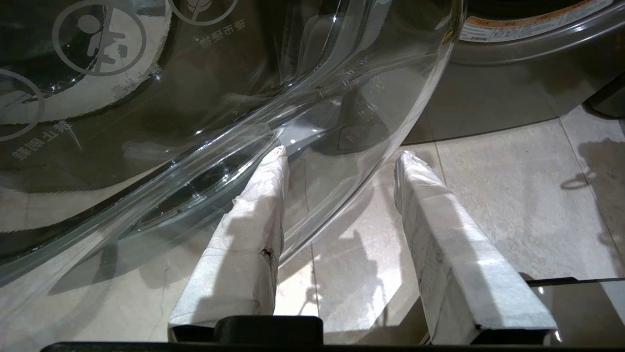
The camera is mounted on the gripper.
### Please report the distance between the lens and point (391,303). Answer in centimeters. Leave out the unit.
69.3

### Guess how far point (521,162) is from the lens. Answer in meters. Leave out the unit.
0.787

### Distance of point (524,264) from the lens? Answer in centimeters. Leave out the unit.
70.2

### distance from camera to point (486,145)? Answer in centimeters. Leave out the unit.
80.7

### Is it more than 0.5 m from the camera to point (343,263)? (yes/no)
Yes.

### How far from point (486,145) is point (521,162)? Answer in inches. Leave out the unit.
3.6

